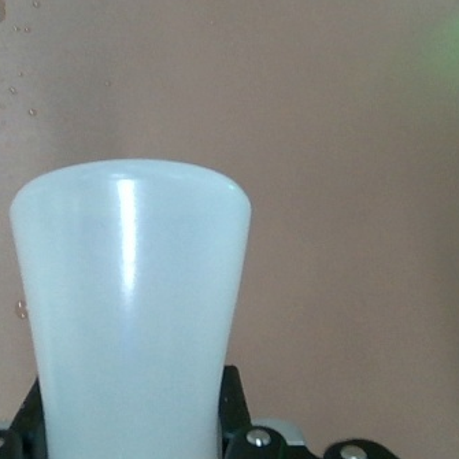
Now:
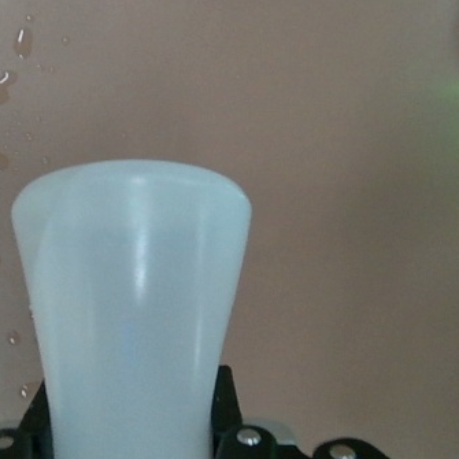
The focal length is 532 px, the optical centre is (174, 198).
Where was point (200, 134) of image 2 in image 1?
[186, 78]
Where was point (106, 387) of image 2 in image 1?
moved
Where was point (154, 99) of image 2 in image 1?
[130, 48]
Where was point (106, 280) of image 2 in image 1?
moved
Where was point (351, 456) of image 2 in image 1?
on the gripper
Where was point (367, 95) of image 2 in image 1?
[355, 28]
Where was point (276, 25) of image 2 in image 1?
out of view
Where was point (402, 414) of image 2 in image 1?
out of view
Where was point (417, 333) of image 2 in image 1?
out of view
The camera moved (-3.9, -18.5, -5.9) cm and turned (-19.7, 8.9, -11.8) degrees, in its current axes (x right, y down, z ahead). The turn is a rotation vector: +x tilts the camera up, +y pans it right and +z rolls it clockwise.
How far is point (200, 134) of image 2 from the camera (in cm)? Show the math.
Match in image 1: (186, 78)
Lens distortion: small
Without the rotation = (186, 78) rotated by (19.7, -8.9, 11.8) degrees = (148, -143)
Disparity in y = -143 − 134 = -277 px
Pixels from centre = -143 − 198 = -341 px
Depth = (focal length × move down − pixels from centre × move ahead) / disparity = (532 × (-18.5) − (-341) × (-5.9)) / (-277) = (-9842 − 2011.9) / (-277) = -11853.9 / (-277) = 42.8 cm
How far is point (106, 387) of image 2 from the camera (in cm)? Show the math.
Match in image 1: it moved, so can't triangulate
Estimated depth ≈ 12.0 cm
